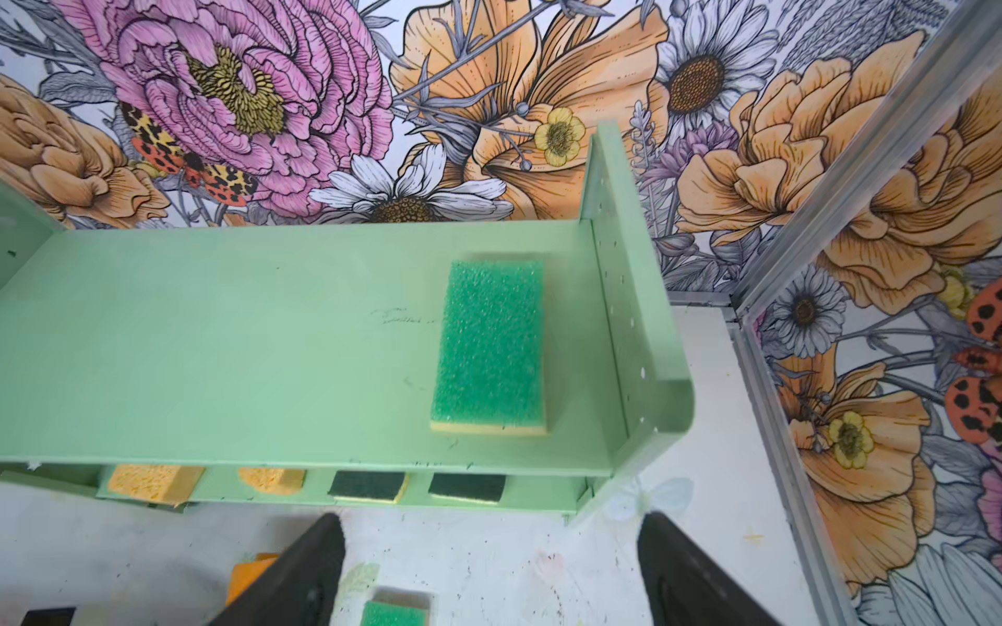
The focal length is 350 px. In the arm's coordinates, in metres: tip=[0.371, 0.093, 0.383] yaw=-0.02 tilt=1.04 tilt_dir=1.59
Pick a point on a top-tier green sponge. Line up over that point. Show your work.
Top-tier green sponge: at (488, 389)
Spot straight below the gripper: (508, 563)
Offset right in the image ~ -0.004 m
Offset up in the image ~ 0.074 m
Image right, in the arm's axes = (cos(yaw), sin(yaw)) = (cos(-0.02), sin(-0.02)) = (1.000, -0.020)
Image up, in the arm's axes = (-sin(yaw), cos(yaw)) = (0.020, 1.000)
Move = offset right * image right + offset up * image up = -0.004 * (1.000, -0.020) + 0.074 * (0.020, 1.000) = (-0.003, 0.074) m
New position = tip + move = (0.371, 0.093) + (-0.003, 0.074) = (0.368, 0.167) m
Length of the move = sqrt((-0.003)**2 + 0.074**2) = 0.074 m
Already lined up (within 0.02 m)? 0.074 >= 0.02, so no
